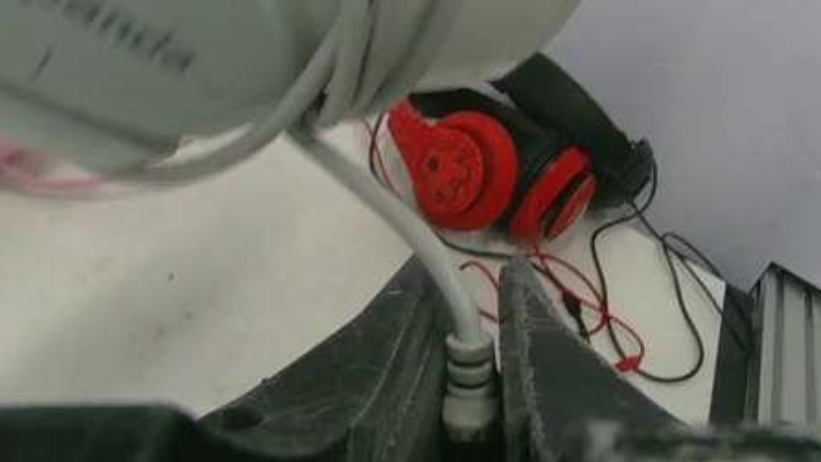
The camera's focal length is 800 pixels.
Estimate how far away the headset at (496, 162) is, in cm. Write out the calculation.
Real span ≈ 15.4 cm
Edges: (415, 189), (614, 124)
Span in pixels = √((614 − 415)² + (189 − 124)²) = 209 px
Depth = focal length × real span / span in pixels = 800 × 15.4 / 209 = 58.9 cm
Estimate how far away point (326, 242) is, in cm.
53.2
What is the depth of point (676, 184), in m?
0.748
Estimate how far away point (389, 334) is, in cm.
10.1
